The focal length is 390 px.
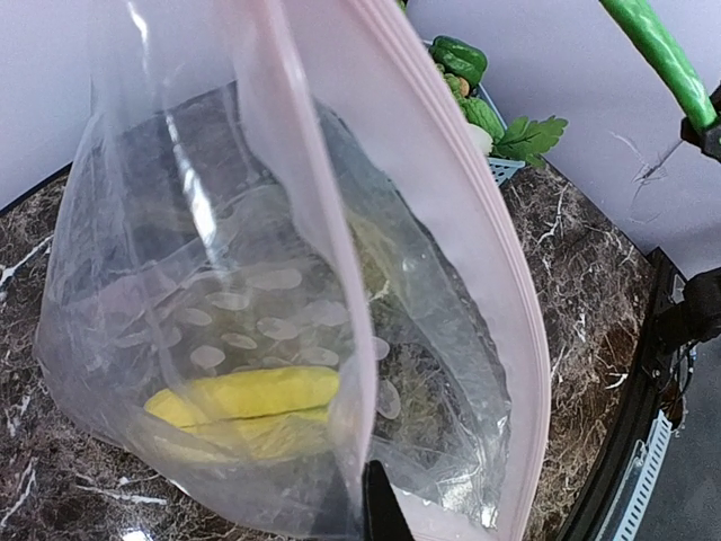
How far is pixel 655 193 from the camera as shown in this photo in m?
0.551

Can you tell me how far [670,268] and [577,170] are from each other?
10.77 inches

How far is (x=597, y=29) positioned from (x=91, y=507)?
90.2 cm

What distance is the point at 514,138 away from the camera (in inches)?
16.67

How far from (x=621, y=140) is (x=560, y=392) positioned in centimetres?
47.5

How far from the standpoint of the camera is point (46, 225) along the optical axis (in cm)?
34.4

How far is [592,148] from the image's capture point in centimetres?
59.9

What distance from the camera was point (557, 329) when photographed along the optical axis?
0.432 meters

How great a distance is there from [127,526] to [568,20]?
0.884 m

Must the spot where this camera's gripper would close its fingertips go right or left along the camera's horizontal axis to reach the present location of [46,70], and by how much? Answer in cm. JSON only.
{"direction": "left", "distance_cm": 34.2}

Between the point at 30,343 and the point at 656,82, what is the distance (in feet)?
2.997

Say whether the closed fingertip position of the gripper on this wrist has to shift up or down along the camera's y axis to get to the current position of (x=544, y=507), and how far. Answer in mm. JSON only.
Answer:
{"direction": "down", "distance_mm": 194}

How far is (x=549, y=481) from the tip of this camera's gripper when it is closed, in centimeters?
36.4

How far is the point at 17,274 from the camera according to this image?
30.9 cm

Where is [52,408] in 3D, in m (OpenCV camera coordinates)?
(-0.272, 0.124, 0.264)

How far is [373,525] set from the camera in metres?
0.063

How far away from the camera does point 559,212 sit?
1.798ft

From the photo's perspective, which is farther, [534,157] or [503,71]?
[503,71]

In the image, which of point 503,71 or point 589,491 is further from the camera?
point 503,71

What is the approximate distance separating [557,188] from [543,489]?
0.468 meters

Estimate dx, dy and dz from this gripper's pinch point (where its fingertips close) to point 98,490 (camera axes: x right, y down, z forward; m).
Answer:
(-0.218, 0.132, 0.152)

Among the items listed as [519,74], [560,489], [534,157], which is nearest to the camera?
[560,489]

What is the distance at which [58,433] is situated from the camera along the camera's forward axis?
25.6 cm

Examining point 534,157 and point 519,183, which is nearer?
point 534,157

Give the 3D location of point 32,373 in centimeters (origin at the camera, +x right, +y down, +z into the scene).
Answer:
(-30.3, 9.7, 27.2)

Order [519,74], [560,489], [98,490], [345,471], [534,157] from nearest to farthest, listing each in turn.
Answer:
[345,471] < [98,490] < [560,489] < [534,157] < [519,74]

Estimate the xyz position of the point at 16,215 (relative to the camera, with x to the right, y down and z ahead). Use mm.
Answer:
(-400, -67, 338)
